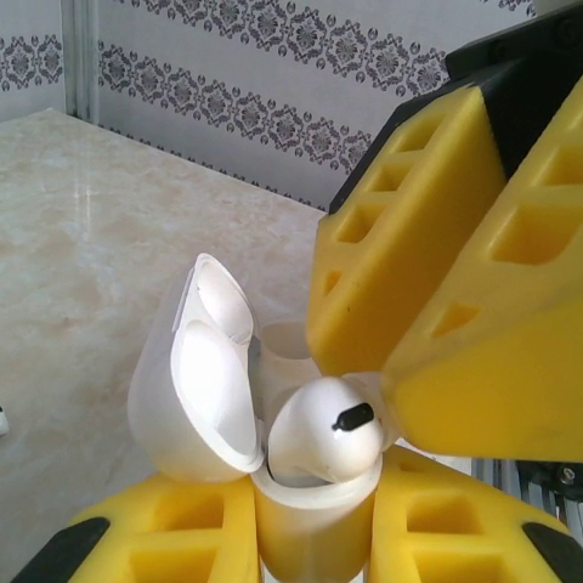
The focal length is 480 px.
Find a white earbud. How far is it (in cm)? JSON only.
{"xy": [326, 437], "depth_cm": 6.3}
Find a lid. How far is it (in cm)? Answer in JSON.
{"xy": [191, 412], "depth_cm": 6.1}
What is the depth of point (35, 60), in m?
0.705
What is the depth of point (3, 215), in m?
0.502
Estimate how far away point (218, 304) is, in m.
0.100
